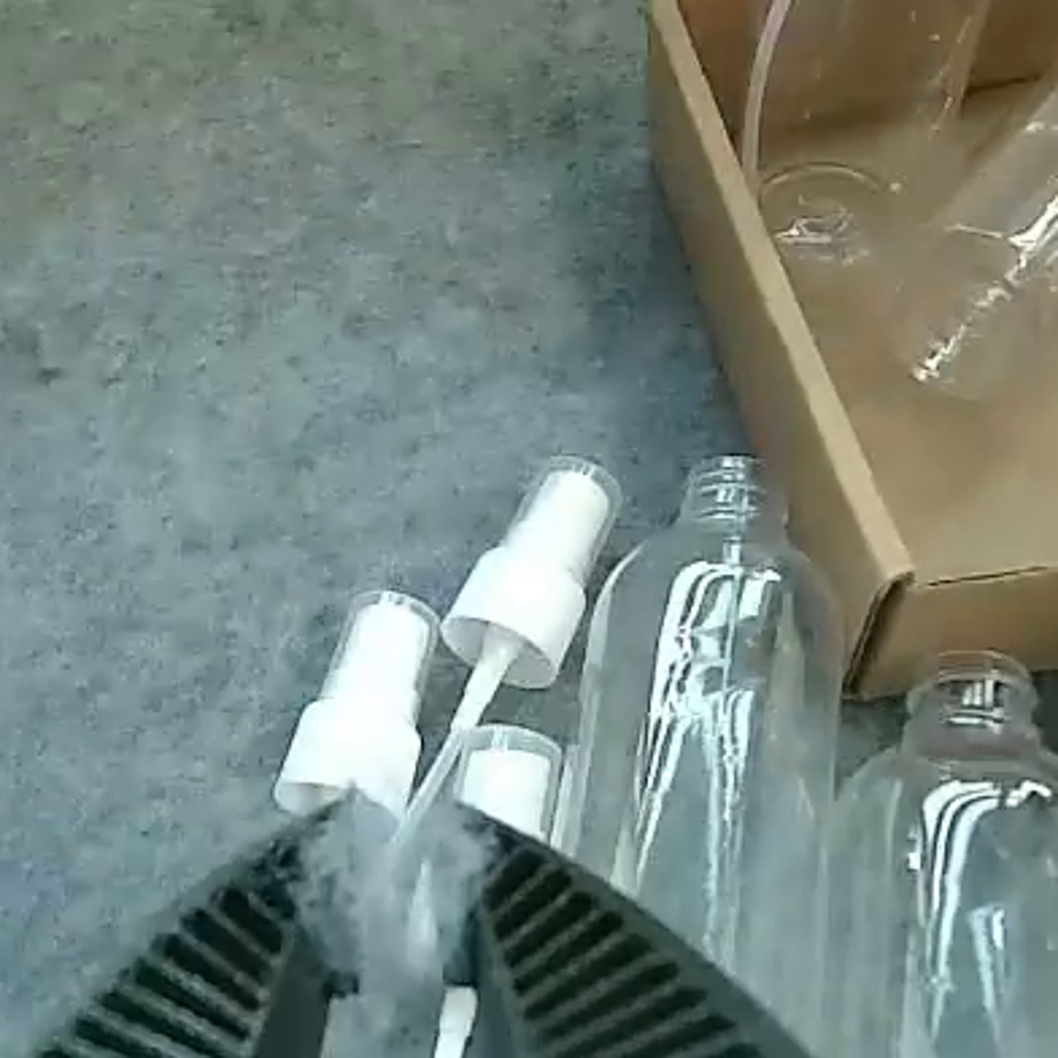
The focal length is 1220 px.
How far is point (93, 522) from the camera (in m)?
0.263
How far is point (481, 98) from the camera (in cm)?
31.2
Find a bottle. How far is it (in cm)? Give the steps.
Location: (711, 667)
Endpoints: (582, 724), (832, 747)
Span in the image = √((832 - 582)² + (747 - 724)²) = 251 px
True span ≈ 4.3 cm
Depth = focal length · true span / span in the image = 1220 · 4.3 / 251 = 20.9 cm
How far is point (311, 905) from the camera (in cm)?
11.7
